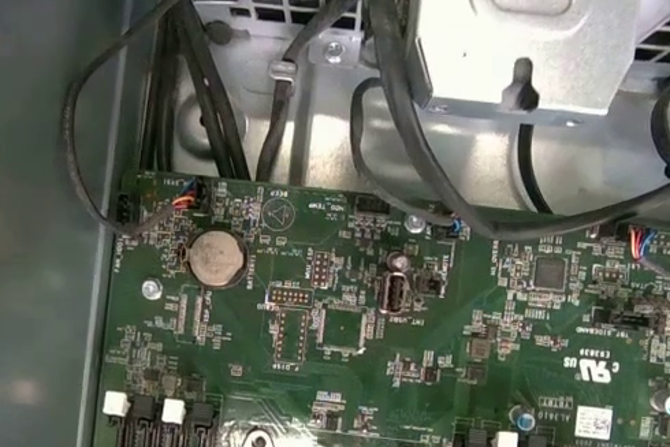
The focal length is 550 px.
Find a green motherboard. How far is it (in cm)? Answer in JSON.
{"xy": [319, 319], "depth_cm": 20.1}
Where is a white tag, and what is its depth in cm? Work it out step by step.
Location: (592, 418)
Edges: (575, 420), (612, 424)
Size in the image = sqrt((612 - 575)**2 + (424 - 420)**2) = 37 px
Real size ~ 1.4 cm
Distance from the camera = focal length * real size / size in the image = 550 * 1.4 / 37 = 20.8 cm
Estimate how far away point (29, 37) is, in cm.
14.0
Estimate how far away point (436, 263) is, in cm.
20.1
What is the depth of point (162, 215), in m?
0.18
